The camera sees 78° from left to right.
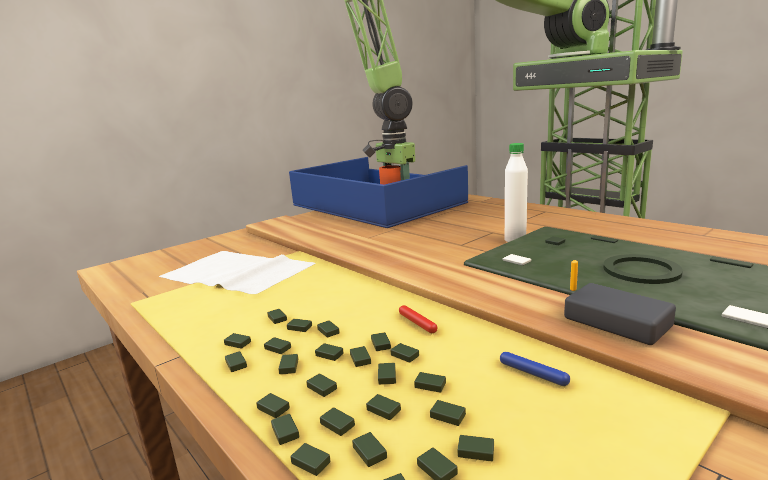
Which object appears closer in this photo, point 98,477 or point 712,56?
point 98,477

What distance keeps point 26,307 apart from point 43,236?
12.64 inches

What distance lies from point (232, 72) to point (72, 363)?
1608 mm

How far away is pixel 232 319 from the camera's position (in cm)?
78.8

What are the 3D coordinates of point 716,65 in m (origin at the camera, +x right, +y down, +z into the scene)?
(1.809, -0.950, 2.576)

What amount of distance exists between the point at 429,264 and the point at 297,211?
2.085 m

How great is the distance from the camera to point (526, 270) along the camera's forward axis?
85.6 cm

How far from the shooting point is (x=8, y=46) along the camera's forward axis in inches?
74.01

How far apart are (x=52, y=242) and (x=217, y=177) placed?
801mm

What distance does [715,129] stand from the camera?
8.702 feet

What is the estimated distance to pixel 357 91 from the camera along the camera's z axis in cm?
303.1

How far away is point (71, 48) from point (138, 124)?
388 mm

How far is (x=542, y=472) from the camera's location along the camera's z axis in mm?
436

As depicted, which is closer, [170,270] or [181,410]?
[181,410]

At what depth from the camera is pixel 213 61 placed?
7.905 feet

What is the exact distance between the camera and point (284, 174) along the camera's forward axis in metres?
2.794

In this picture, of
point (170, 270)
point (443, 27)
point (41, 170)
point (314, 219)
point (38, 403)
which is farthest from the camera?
point (443, 27)

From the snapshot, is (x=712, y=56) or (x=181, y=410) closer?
(x=181, y=410)

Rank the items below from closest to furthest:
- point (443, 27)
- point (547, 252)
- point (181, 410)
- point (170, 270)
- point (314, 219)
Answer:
point (181, 410)
point (547, 252)
point (170, 270)
point (314, 219)
point (443, 27)

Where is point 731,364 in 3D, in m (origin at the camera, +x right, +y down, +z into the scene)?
(0.400, 0.143, 0.545)

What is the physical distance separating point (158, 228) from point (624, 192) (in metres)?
2.091

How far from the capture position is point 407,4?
3172 millimetres

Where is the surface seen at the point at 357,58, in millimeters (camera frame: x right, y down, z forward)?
(-167, -1144, 2985)
